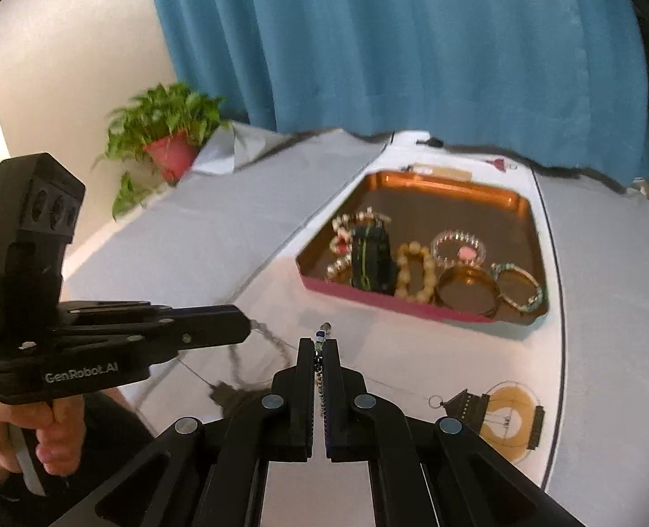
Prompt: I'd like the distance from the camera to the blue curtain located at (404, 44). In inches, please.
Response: 17 inches

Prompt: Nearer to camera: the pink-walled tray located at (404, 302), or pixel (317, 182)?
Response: the pink-walled tray located at (404, 302)

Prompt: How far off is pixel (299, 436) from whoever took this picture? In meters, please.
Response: 0.07 meters

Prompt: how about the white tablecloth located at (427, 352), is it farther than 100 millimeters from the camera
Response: yes

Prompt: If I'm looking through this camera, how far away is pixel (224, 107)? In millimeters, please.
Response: 699 millimeters

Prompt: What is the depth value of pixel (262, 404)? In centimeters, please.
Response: 7 centimeters

